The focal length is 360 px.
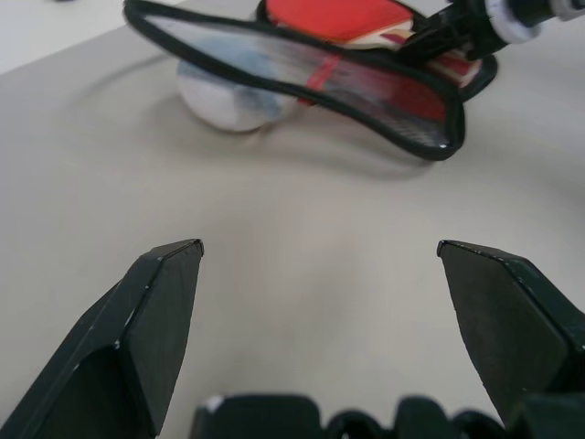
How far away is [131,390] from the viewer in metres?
0.061

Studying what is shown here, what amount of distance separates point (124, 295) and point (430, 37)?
327 millimetres

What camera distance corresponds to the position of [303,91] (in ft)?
0.809

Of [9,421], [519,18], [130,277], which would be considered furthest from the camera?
[519,18]

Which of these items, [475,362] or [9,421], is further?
[475,362]

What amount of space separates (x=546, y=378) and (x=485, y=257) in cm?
2.7

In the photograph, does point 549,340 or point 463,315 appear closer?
point 549,340

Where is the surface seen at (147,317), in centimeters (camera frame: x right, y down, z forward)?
(-2.6, 1.8, 6.5)

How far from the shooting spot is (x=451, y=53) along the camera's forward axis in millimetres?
315

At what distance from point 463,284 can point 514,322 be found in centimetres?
2.1

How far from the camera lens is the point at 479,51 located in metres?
0.292

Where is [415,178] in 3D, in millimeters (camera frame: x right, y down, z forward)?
(95, -33, 277)

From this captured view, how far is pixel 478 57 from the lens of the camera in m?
0.300

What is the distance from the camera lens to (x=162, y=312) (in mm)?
71

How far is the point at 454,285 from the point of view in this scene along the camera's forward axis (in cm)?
9.6

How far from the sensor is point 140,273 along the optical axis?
72 millimetres
